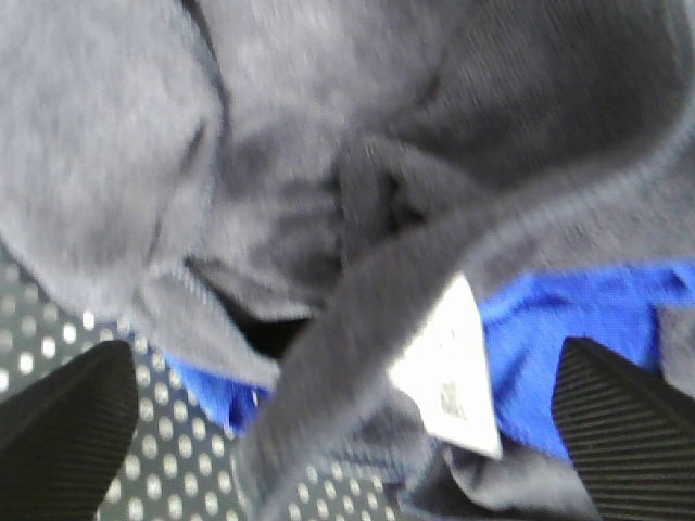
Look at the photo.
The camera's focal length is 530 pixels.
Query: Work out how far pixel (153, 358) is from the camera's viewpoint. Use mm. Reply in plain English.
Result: From the viewpoint of this photo, pixel (153, 358) is 222mm away.
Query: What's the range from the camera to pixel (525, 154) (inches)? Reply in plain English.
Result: The estimated depth of pixel (525, 154) from the camera is 5.8in.
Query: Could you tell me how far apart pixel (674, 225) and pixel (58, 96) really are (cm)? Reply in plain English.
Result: Taking depth into account, pixel (674, 225) and pixel (58, 96) are 16.3cm apart.
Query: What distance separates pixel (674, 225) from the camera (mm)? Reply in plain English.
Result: The distance from the camera to pixel (674, 225) is 144mm.
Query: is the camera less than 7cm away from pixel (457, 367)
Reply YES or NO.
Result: NO
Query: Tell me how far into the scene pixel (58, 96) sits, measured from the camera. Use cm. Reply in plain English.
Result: Measured from the camera, pixel (58, 96) is 13.5cm away.
